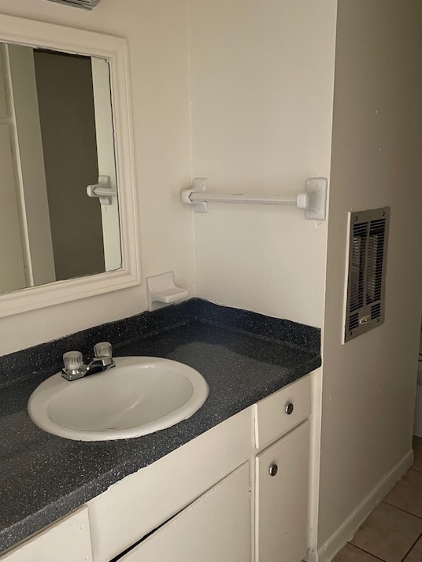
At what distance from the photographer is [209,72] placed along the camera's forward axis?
5.37ft

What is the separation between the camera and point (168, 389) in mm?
1382

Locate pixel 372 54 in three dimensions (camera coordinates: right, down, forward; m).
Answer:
(0.46, -0.65, 1.48)

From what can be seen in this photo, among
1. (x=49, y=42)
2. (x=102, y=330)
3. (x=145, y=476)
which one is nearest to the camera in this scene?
(x=145, y=476)

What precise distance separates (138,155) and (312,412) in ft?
3.13

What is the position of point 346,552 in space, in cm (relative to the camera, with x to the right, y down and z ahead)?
(47, 94, 179)

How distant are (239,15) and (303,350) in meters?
1.02

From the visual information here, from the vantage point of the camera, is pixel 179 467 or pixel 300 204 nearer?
pixel 179 467

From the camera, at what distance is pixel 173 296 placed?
1.66 m

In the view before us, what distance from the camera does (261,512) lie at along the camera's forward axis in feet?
4.67

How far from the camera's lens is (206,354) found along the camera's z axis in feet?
5.00

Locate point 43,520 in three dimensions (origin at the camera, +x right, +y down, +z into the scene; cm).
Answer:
(-29, 41, 88)

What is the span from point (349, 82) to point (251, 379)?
857mm

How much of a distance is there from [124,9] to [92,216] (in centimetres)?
61

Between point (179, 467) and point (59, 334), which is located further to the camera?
point (59, 334)

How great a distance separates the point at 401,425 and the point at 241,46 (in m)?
1.57

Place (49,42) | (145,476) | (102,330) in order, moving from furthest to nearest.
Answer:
1. (102,330)
2. (49,42)
3. (145,476)

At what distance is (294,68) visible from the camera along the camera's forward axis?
1.43 metres

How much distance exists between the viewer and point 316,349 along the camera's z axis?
5.01ft

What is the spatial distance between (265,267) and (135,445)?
76 centimetres

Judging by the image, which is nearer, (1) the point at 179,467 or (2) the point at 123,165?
(1) the point at 179,467

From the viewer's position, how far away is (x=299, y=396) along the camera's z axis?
150 centimetres

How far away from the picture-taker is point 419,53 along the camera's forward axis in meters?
1.71
